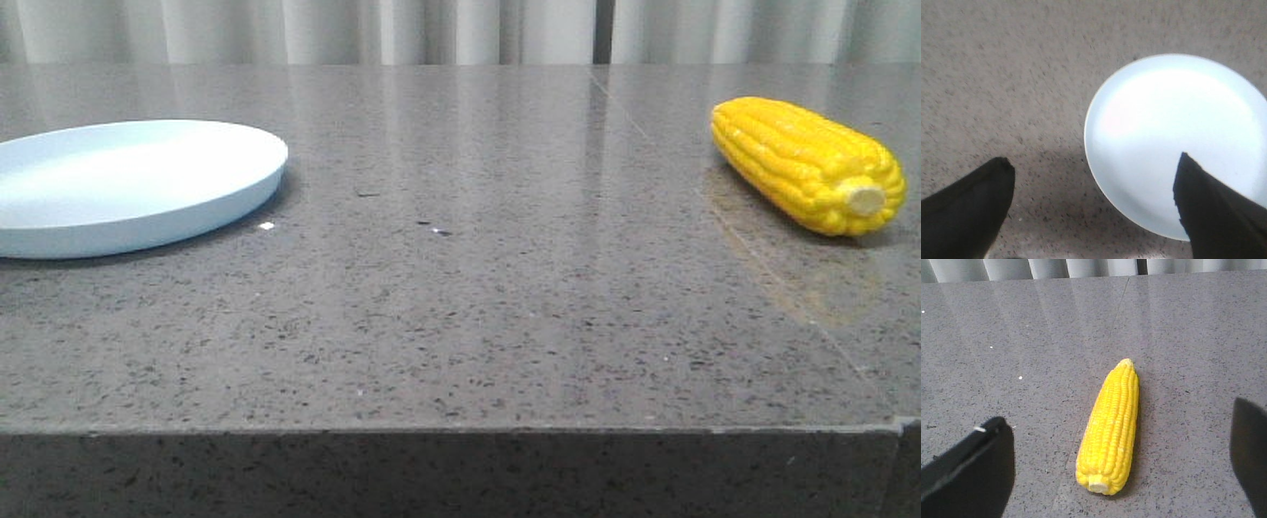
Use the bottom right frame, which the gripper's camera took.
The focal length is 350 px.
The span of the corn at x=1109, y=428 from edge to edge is 4.9cm.
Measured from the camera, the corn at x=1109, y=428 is 33.5cm away.
